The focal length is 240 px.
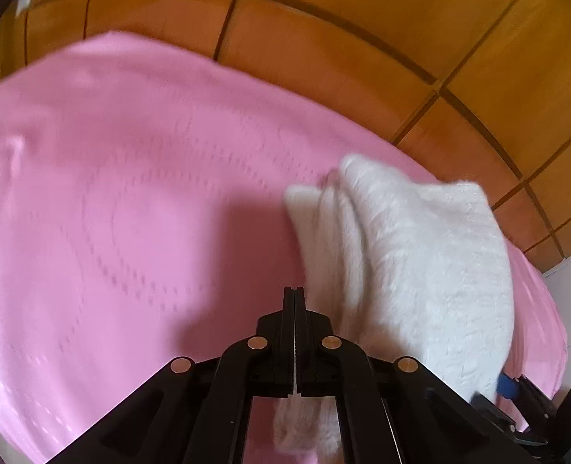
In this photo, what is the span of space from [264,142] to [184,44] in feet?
1.02

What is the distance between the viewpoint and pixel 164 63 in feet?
0.89

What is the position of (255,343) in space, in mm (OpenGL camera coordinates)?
(-10, -38, -75)

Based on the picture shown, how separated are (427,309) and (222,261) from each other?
13.2 centimetres

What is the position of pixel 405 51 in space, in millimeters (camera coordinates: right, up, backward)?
(197, 303, -283)

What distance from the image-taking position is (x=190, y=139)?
20.7 centimetres

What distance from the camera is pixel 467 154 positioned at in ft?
1.31

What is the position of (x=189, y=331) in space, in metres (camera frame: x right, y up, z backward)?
(-0.057, -0.059, -0.127)

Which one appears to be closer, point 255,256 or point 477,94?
point 255,256

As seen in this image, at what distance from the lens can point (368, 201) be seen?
0.15 m

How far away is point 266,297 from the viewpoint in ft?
0.52

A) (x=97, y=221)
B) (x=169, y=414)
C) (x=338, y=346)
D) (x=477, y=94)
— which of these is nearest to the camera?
(x=169, y=414)

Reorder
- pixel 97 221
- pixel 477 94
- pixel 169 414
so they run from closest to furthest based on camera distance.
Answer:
pixel 169 414
pixel 97 221
pixel 477 94

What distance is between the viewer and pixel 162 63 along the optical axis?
0.27 m

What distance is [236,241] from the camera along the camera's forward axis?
171mm

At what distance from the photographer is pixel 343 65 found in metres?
0.34

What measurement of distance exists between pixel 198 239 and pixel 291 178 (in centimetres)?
11.2

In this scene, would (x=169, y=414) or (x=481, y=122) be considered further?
(x=481, y=122)

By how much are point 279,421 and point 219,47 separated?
1.666 ft

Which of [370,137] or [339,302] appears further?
[370,137]

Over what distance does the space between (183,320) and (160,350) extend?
0.02 m

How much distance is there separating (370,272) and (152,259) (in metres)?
0.14

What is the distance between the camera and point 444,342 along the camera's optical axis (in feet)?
0.36
